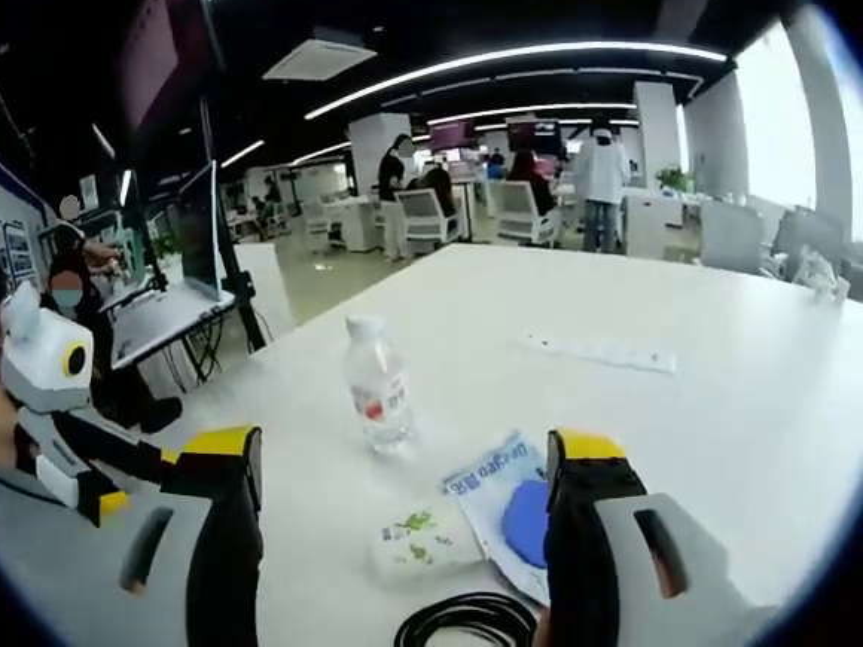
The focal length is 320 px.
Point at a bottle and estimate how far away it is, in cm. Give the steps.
Position in the image: (372, 363)
Endpoints: (351, 388), (403, 378)
Span in pixels = √((403 - 351)² + (388 - 378)²) = 53 px
Physical span ≈ 5.3 cm
Depth = focal length × physical span / span in pixels = 320 × 5.3 / 53 = 32.0 cm
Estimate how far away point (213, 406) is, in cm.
44.9
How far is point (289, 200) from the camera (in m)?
5.17
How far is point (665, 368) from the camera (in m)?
0.35
